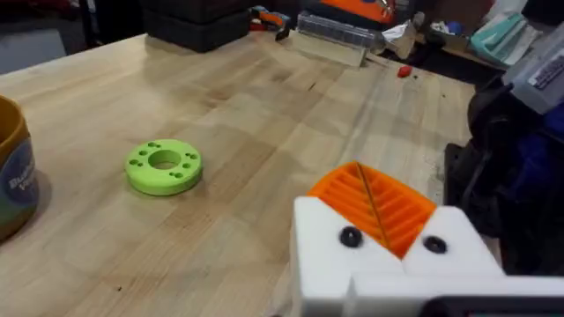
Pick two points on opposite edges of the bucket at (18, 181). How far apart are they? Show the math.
Real size ≈ 11.2 cm
Edges: (19, 109), (19, 228)
Size in pixels = 228 − 109 = 119 px
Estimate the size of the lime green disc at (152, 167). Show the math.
Real size ≈ 8.6 cm
Edges: (125, 167), (202, 167)
Size in pixels = 202 − 125 = 77 px
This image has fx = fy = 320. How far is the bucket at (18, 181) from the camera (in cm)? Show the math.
Distance from the camera = focal length × real size ÷ size in pixels = 320 × 11.2 ÷ 119 = 30.1 cm
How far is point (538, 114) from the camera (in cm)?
35.3
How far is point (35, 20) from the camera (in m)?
1.329
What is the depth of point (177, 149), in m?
0.410
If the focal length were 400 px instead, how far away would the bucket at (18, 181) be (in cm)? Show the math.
Distance from the camera = focal length × real size ÷ size in pixels = 400 × 11.2 ÷ 119 = 37.6 cm
